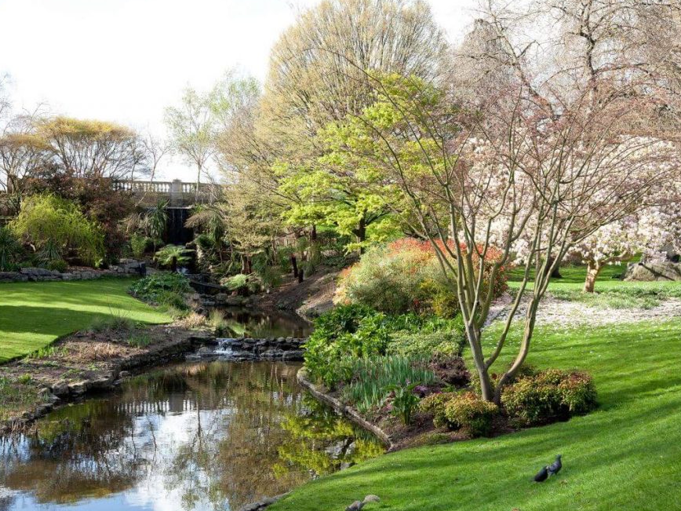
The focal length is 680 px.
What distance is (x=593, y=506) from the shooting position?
5399mm

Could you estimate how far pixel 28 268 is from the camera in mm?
28614

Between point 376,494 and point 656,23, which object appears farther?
point 656,23

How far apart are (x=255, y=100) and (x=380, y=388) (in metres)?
42.3

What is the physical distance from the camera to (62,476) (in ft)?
31.4

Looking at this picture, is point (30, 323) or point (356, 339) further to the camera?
point (30, 323)

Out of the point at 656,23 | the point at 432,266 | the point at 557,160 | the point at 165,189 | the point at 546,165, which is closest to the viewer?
the point at 557,160

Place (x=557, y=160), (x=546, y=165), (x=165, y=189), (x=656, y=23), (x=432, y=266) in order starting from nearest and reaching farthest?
(x=557, y=160)
(x=546, y=165)
(x=656, y=23)
(x=432, y=266)
(x=165, y=189)

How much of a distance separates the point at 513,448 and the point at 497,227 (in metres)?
13.5

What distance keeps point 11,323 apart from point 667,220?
18089 millimetres

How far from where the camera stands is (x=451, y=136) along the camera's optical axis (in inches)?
713

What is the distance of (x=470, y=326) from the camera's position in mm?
9526

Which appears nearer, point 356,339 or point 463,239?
point 356,339

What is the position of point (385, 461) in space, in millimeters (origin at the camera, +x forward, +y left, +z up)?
(8990, -594, -2707)

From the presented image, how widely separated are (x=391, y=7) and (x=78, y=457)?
22.9 m

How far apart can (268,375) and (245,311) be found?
13474mm

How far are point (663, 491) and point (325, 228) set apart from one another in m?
26.7

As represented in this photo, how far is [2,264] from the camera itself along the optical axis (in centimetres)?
2775

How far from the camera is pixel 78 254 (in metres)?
32.8

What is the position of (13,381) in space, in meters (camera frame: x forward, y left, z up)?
(13.37, 6.44, -2.47)

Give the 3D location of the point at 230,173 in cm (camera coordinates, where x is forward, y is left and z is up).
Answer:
(3455, 559, 414)

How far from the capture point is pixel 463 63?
80.4 feet

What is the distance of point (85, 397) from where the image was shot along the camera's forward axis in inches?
558
